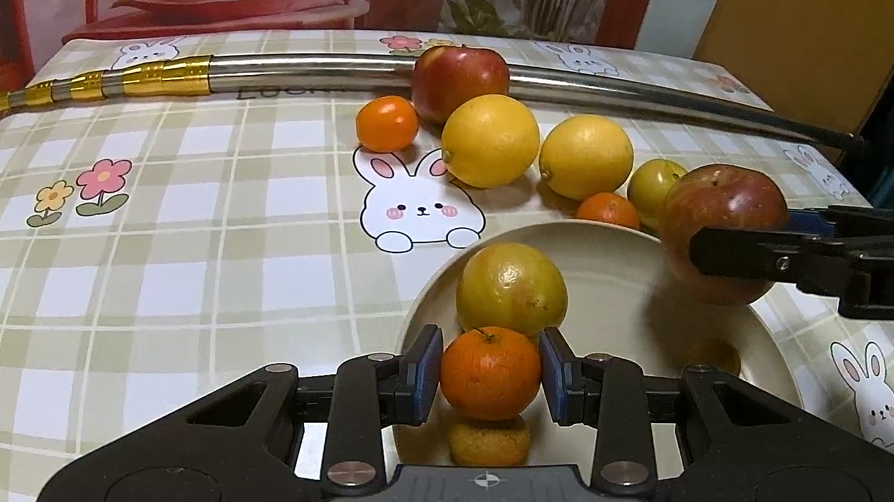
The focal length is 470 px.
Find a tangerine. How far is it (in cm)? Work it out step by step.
Position in the image: (388, 126)
Edges: (356, 129), (417, 119)
Span in pixels = √((417 − 356)² + (129 − 119)²) = 62 px
True span ≈ 3.9 cm
Distance from the camera = focal length × true span / span in pixels = 470 × 3.9 / 62 = 29.6 cm
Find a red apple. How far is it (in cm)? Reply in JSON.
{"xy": [715, 196], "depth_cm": 17.7}
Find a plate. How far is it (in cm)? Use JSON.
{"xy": [628, 307], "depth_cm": 23.5}
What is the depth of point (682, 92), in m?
0.42
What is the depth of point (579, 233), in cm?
23.3
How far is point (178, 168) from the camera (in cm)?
24.0
